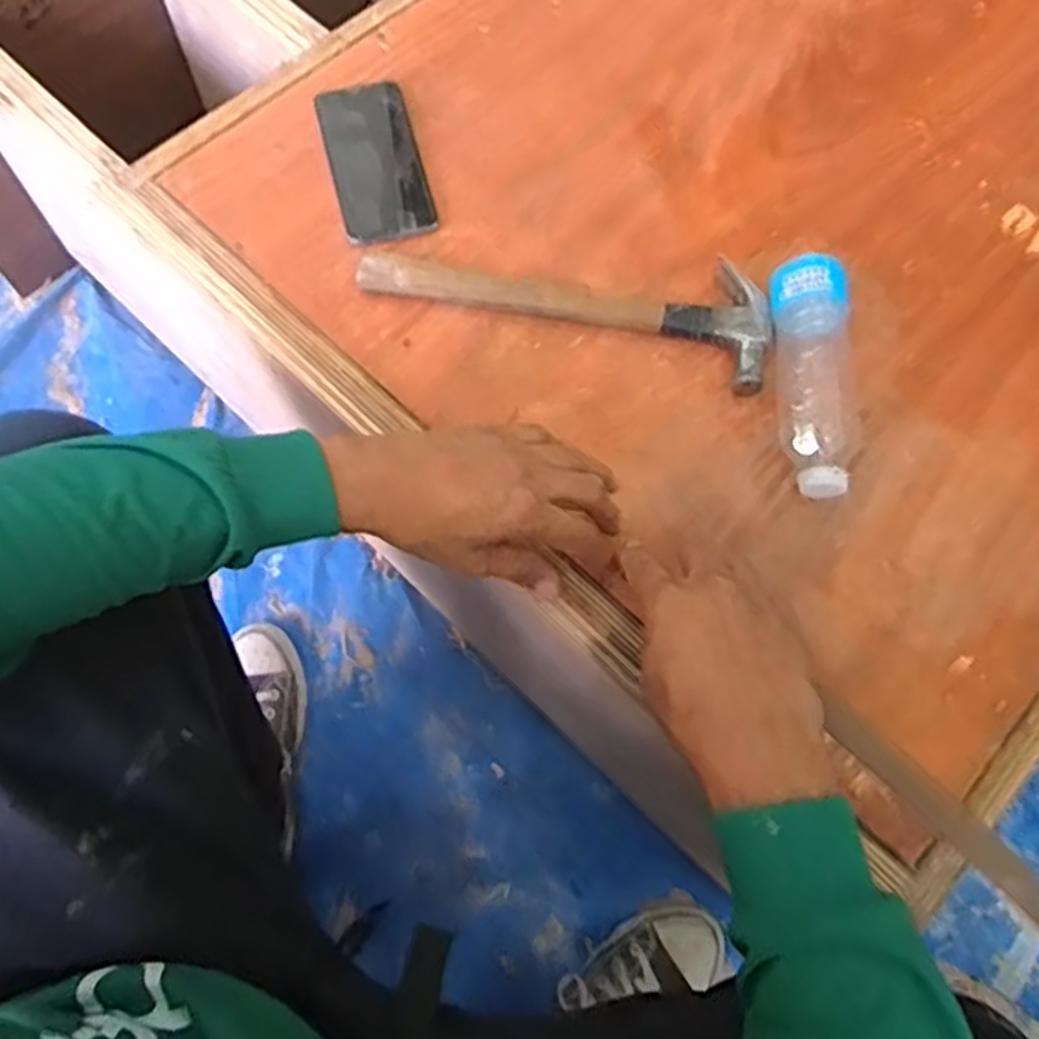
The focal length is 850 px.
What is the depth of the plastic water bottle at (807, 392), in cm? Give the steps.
Edges: (807, 252), (818, 500)
Physical span across the view ≈ 18.4 cm
Apparent span = √((818 − 807)² + (500 − 252)²) = 248 px
Depth = focal length × physical span / apparent span = 850 × 18.4 / 248 = 63.1 cm
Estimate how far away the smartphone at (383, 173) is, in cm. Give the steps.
Edges: (355, 86), (395, 241)
Physical span across the view ≈ 13.2 cm
Apparent span = √((395 − 355)² + (241 − 86)²) = 160 px
Depth = focal length × physical span / apparent span = 850 × 13.2 / 160 = 70.1 cm
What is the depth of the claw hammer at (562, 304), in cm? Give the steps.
Edges: (370, 251), (767, 359)
Physical span across the view ≈ 32.1 cm
Apparent span = √((767 − 370)² + (359 − 251)²) = 411 px
Depth = focal length × physical span / apparent span = 850 × 32.1 / 411 = 66.4 cm
